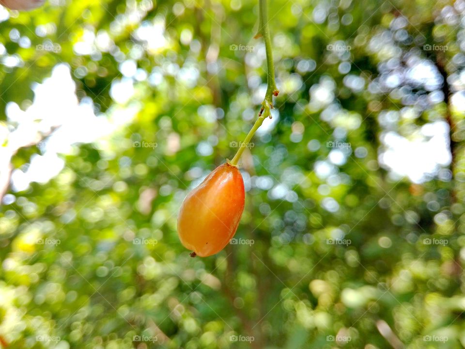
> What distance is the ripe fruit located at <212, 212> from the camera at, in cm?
9.1 cm.
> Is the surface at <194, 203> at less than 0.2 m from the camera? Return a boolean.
true
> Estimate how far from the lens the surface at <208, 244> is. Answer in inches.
Close to 3.7 in.
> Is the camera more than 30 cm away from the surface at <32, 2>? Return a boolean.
false
